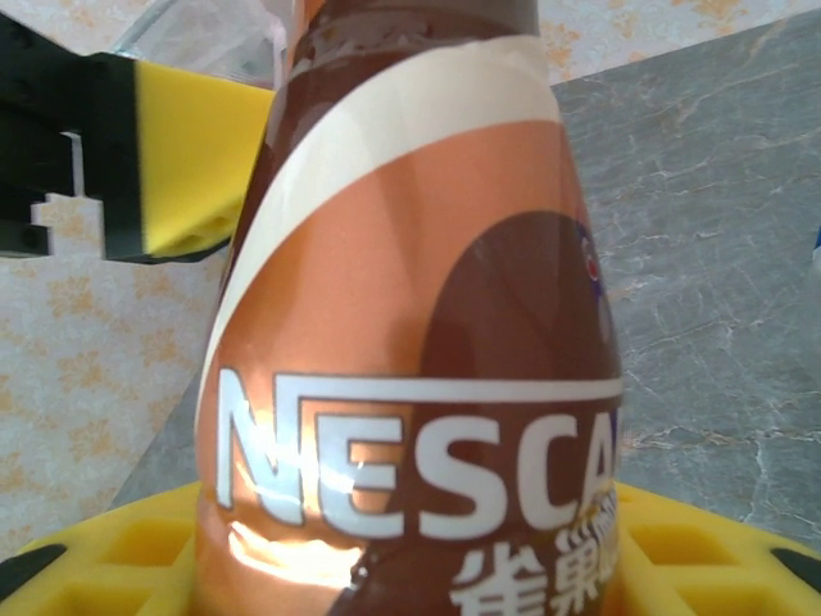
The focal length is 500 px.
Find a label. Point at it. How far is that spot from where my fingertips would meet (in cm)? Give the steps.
Where the fingertips would meet: at (417, 492), depth ≈ 9.3 cm
Label: at (411, 321), depth ≈ 5.2 cm
Forward = object depth - fingertip depth = 5.2 - 9.3 = -4.1 cm
Right of the fingertips ≈ -0.1 cm
Down from the fingertips ≈ -3.3 cm
Straight-line distance = sqrt(forward^2 + right^2 + down^2) = sqrt((-4.1)^2 + (-0.1)^2 + (-3.3)^2) = 5.3 cm
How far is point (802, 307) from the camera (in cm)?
24.5
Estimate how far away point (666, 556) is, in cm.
6.2
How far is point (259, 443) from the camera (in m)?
0.054
